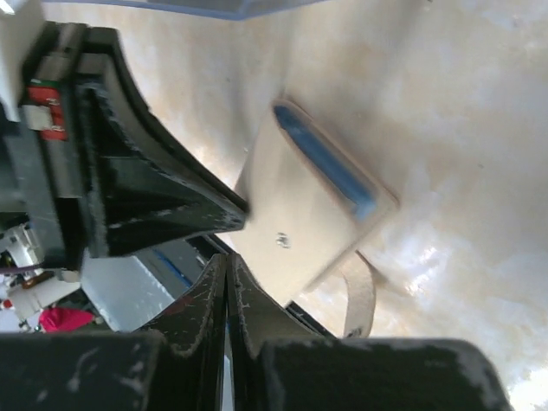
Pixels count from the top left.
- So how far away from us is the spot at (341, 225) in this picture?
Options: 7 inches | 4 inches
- 7 inches
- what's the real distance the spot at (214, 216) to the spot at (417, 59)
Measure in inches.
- 5 inches
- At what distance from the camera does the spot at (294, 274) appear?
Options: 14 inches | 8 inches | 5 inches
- 8 inches
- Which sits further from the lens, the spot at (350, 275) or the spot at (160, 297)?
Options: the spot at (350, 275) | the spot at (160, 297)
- the spot at (160, 297)
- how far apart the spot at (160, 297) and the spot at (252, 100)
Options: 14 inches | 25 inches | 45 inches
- 14 inches
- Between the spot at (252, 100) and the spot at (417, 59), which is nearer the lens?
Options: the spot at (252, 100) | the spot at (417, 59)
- the spot at (417, 59)
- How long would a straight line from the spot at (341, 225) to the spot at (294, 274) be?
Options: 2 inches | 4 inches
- 2 inches
